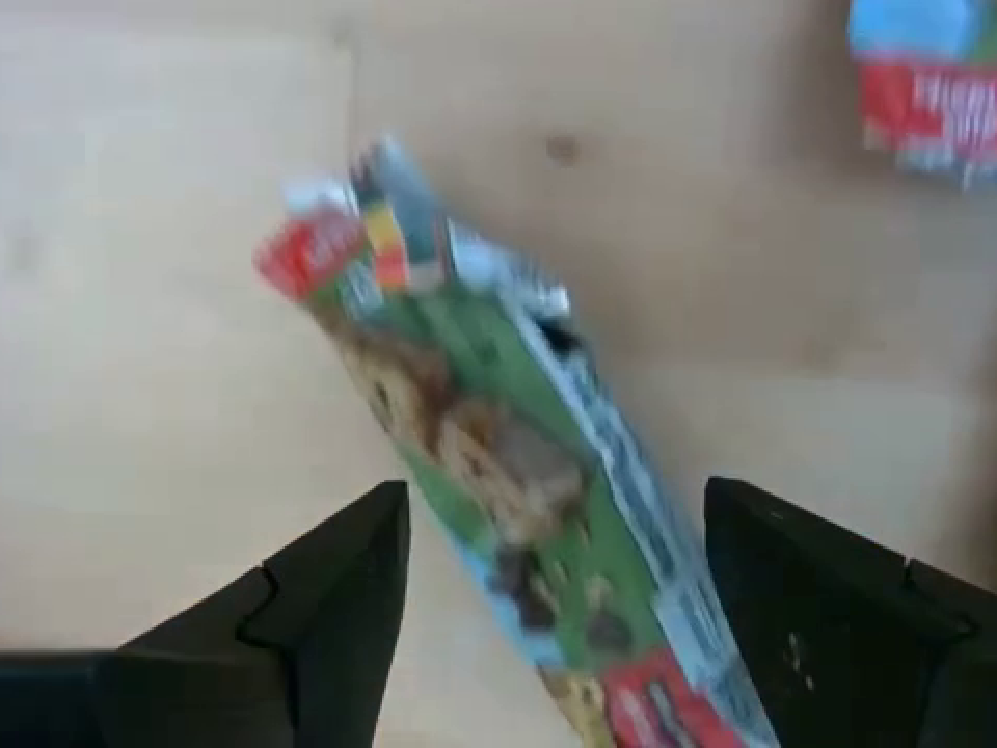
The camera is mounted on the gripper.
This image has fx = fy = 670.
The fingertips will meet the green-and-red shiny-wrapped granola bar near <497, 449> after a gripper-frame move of 9 mm to the left, 4 mm up and 10 mm forward.
